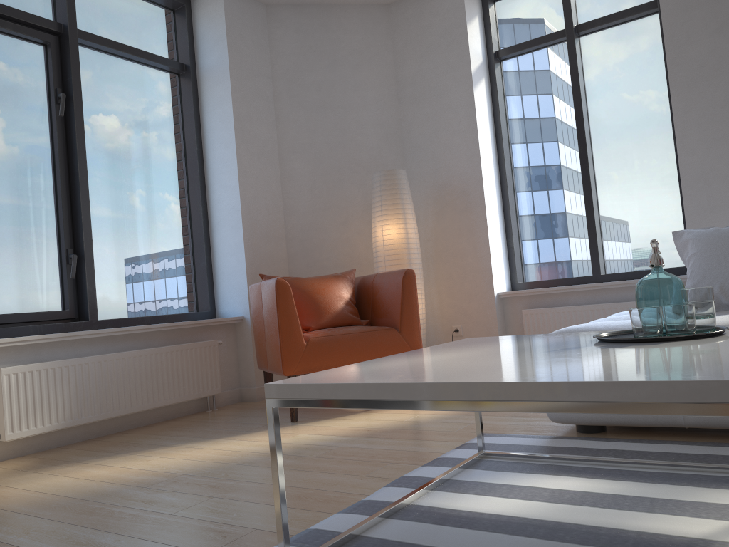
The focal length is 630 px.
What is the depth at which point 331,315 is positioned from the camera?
12.5 feet

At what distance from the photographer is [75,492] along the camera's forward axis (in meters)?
2.38

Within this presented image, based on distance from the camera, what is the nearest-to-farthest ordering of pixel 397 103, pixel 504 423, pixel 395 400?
pixel 395 400, pixel 504 423, pixel 397 103

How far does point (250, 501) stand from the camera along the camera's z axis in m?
2.05

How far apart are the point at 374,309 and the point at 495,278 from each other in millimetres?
1143

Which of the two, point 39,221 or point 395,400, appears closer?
point 395,400

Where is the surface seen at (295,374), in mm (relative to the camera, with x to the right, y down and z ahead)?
(-378, 549, 3438)

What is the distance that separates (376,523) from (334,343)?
1.86 m

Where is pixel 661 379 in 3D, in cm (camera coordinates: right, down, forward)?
(46, 16, 97)

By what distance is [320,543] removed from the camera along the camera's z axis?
1.60m

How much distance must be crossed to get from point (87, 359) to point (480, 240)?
2.77 meters

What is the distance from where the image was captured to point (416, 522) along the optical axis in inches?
66.2

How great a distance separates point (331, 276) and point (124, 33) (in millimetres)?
2239

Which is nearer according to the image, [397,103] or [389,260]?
[389,260]

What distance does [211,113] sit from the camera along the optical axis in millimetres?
4629

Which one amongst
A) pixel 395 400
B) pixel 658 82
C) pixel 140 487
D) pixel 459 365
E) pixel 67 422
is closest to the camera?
pixel 395 400

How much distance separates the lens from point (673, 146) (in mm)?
4366

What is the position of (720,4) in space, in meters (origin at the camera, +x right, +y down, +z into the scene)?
(2.14, -1.61, 3.79)

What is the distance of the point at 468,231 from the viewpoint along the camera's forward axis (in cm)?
474

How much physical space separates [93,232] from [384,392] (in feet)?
10.9

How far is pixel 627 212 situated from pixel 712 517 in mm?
3353

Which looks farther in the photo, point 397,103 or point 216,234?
point 397,103

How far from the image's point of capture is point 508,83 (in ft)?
16.5
